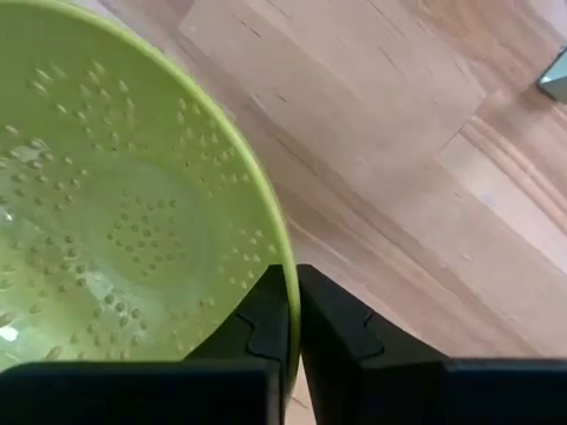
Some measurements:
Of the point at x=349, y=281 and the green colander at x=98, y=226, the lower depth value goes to the green colander at x=98, y=226.
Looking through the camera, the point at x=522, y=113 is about 7.5 in away.
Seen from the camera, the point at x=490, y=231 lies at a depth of 7.9 in.
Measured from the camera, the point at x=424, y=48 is 7.3 in away.
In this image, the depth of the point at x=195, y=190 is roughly 5.3 in.
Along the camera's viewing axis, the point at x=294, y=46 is 7.3 in out.
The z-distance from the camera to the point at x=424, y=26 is 7.2 in.
